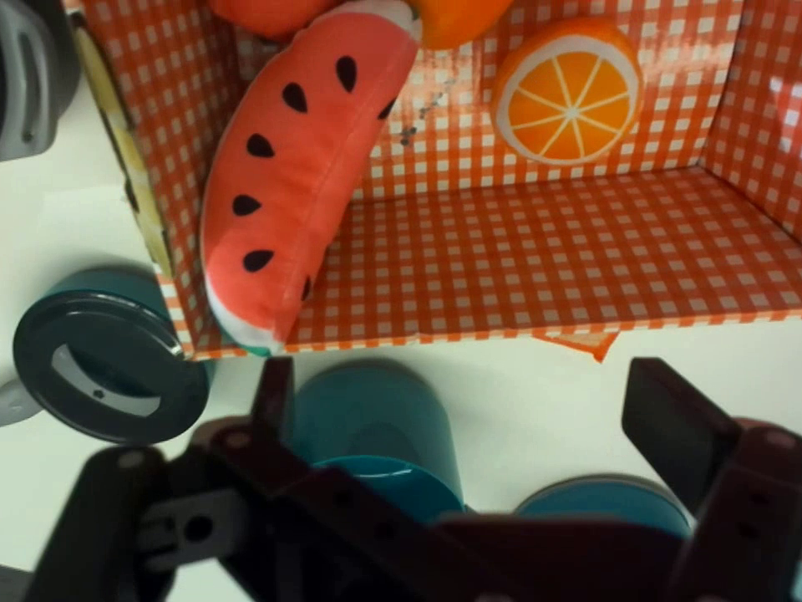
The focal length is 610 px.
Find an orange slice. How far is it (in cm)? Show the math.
Position in the image: (568, 96)
Edges: (499, 92), (641, 92)
Size in pixels = 641 - 499 = 142 px
Physical size ≈ 5.2 cm
Depth = focal length × physical size / size in pixels = 610 × 5.2 / 142 = 22.3 cm
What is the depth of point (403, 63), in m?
0.217
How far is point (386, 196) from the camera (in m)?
0.305
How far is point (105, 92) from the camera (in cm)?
18.5
